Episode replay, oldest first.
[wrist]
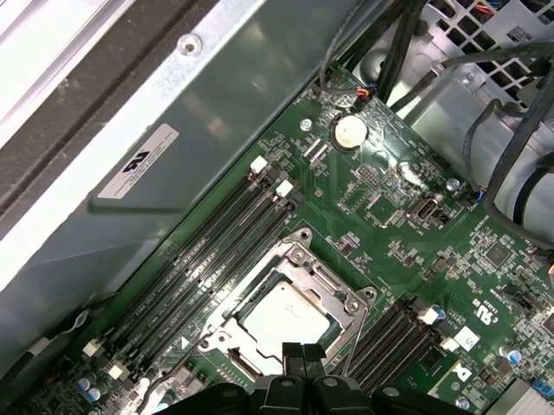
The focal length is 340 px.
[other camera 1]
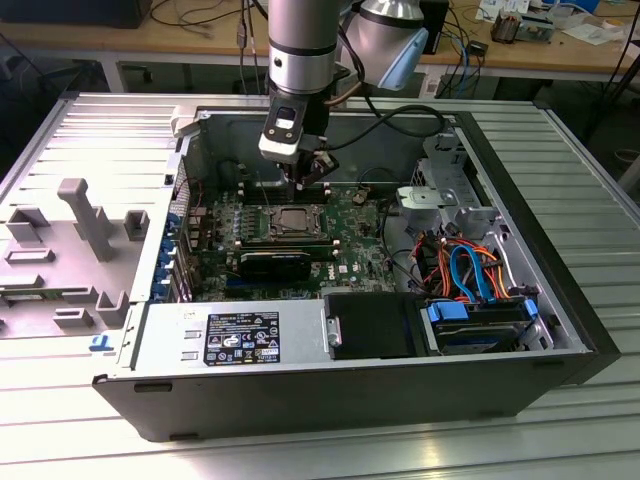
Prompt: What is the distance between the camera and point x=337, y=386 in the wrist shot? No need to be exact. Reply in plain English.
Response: I'd estimate 10 centimeters.

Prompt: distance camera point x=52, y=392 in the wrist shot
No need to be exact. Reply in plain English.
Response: Maybe 22 centimeters.

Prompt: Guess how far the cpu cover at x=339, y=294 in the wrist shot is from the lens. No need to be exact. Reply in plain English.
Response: 21 centimeters, roughly.

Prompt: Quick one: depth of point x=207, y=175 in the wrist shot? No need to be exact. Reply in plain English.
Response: It's roughly 20 centimeters from the lens.

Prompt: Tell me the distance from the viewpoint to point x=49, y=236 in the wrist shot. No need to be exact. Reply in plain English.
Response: 7 centimeters or so.

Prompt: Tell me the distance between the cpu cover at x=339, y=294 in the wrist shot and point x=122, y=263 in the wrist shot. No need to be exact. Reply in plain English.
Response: Straight line: 13 centimeters.

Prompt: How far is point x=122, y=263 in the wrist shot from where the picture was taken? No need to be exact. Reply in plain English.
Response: Estimated at 20 centimeters.

